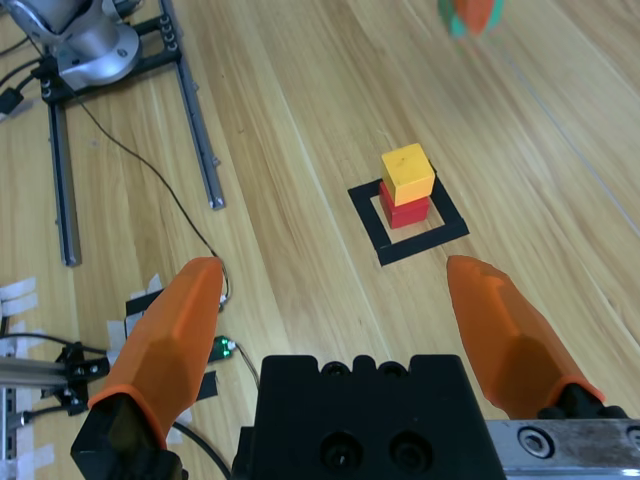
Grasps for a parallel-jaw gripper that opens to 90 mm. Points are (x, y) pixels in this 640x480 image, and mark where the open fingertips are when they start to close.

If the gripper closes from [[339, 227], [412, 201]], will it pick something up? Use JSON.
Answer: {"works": false, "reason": "finger_hits_object"}

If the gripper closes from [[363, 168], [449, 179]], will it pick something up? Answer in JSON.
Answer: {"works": true}

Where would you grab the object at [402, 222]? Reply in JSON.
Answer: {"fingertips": [[370, 197], [440, 170]]}

